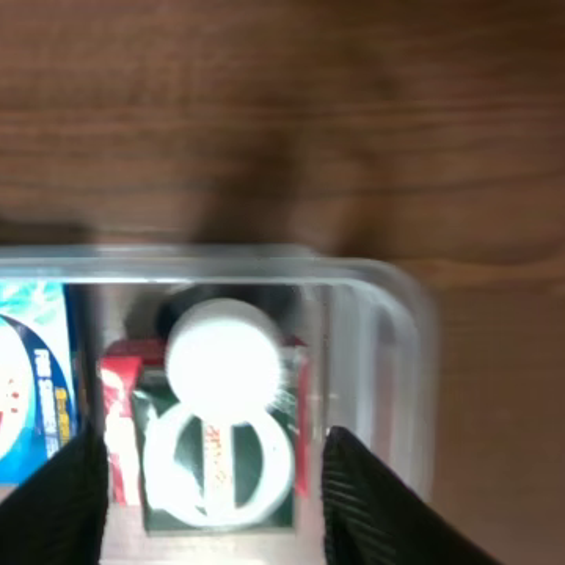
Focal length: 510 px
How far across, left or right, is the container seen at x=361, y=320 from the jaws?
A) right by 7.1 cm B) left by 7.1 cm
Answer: A)
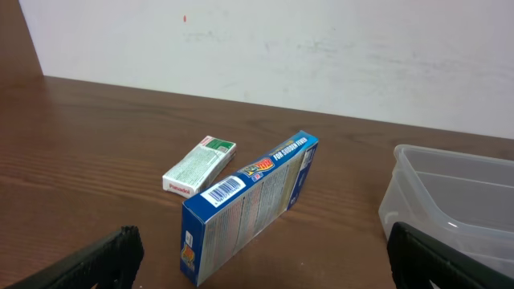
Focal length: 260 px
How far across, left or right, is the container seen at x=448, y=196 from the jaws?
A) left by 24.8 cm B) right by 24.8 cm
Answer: B)
